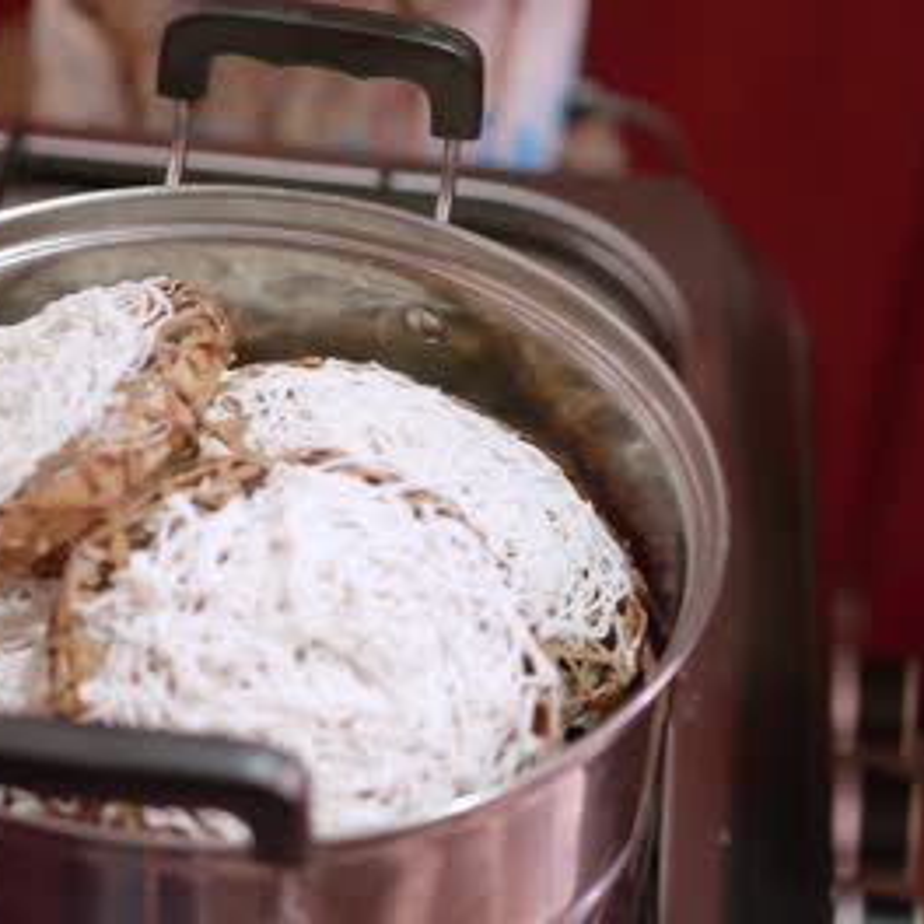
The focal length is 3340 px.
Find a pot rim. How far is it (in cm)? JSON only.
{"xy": [453, 813], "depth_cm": 78.1}
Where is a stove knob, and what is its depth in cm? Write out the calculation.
Position in the image: (876, 824)
Opposite edges: (869, 764), (883, 880)
Size in the image = sqrt((883 - 869)**2 + (880 - 764)**2) = 117 px
Physical size ~ 3.5 cm
Depth = focal length * physical size / size in the image = 3340 * 3.5 / 117 = 99.9 cm
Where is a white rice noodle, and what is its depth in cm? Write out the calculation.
Position in the image: (327, 645)
Opposite edges: (82, 603), (558, 705)
Size in the image = sqrt((558 - 82)**2 + (705 - 603)**2) = 487 px
Physical size ~ 12.3 cm
Depth = focal length * physical size / size in the image = 3340 * 12.3 / 487 = 84.4 cm
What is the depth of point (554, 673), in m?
0.874
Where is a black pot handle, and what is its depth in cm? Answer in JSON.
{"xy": [103, 771], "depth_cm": 75.7}
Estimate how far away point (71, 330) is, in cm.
93.0
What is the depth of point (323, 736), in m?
0.831
